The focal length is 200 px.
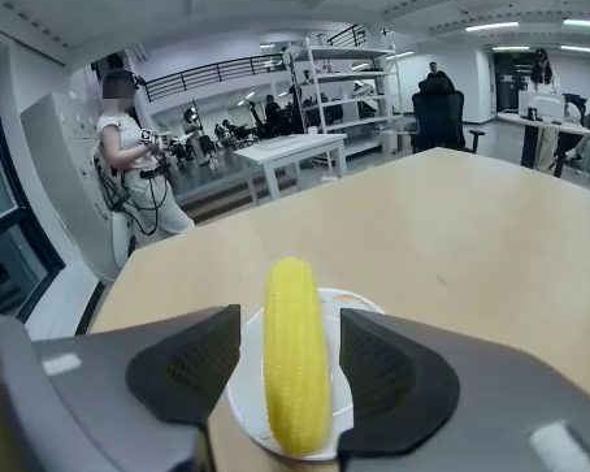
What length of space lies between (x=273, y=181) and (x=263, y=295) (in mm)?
890

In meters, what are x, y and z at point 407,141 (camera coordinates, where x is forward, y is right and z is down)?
(3.057, 2.083, -1.695)

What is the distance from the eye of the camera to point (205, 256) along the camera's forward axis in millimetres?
340

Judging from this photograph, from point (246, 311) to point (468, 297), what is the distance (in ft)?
0.818

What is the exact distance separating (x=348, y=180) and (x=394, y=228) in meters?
0.231

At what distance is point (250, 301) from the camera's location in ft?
0.790

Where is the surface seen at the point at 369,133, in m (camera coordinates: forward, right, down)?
(3.614, 1.580, -2.117)

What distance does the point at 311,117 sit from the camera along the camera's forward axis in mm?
3234

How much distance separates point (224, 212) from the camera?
7.518ft

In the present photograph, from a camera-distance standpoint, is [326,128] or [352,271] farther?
[326,128]

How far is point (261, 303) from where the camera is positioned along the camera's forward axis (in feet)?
0.768

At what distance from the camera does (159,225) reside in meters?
1.148

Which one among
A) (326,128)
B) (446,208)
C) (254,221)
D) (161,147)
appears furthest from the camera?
(326,128)

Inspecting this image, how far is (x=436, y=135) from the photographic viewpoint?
151.6cm

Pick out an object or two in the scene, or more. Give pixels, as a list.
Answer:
- corn cob [298, 354]

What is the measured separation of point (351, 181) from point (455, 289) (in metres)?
0.355

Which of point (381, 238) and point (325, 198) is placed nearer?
point (381, 238)

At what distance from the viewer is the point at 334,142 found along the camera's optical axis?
1.094 m
